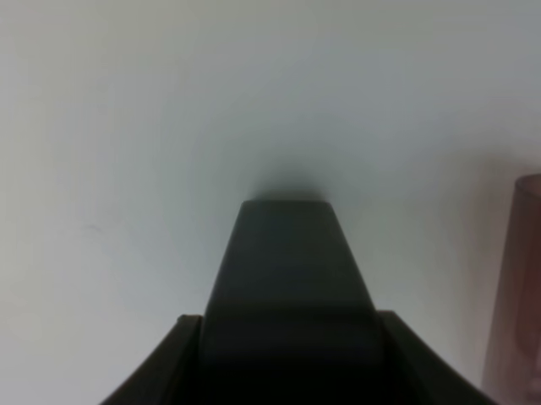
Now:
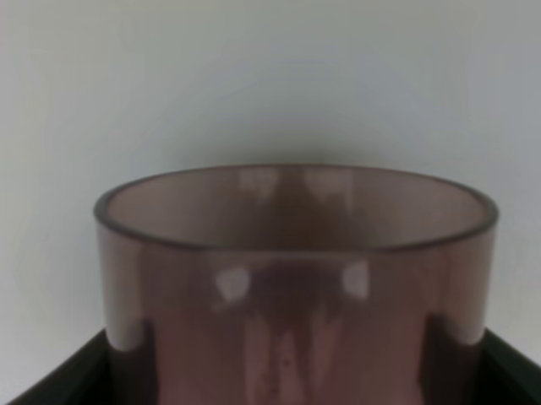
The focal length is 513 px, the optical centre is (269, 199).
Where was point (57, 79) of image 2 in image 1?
[481, 107]
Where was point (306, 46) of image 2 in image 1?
out of view
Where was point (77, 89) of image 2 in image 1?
[492, 114]
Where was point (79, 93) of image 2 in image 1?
[493, 116]
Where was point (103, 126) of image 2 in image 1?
[504, 140]
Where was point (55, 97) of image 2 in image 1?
[476, 119]
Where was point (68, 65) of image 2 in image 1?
[490, 97]
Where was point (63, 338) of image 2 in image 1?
[447, 283]
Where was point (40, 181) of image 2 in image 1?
[454, 175]
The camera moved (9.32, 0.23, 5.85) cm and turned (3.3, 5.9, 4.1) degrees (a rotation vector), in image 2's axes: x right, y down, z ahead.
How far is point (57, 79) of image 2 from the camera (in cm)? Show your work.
Same point in image 1: (481, 107)
Lens distortion: small
Corrected for the turn = (481, 107) rotated by (-3.3, -5.9, -4.1) degrees = (414, 128)
Disparity in x = 414 − 57 = 357 px
Pixels from centre = 414 − 269 = 145 px
Depth = (focal length × move right − pixels from centre × move ahead) / disparity = (513 × 9.32 − 145 × 5.85) / 357 = (4781.16 − 848.25) / 357 = 3932.91 / 357 = 11.0 cm
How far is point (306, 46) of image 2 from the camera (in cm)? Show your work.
Same point in image 1: out of view, so can't triangulate
Estimated depth ≈ 11.7 cm
